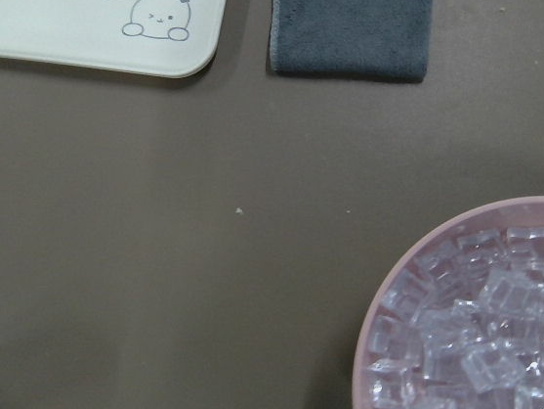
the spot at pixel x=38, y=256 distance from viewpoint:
14.6 inches
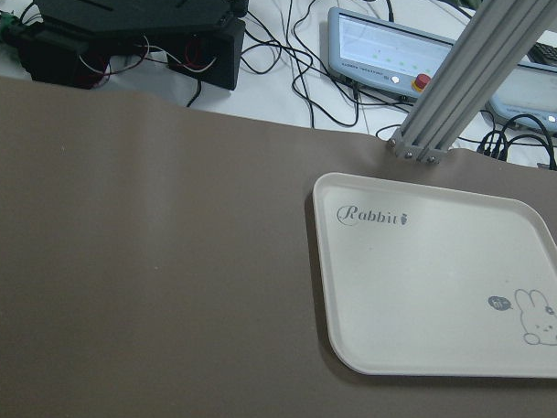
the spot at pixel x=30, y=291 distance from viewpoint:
14.1 inches
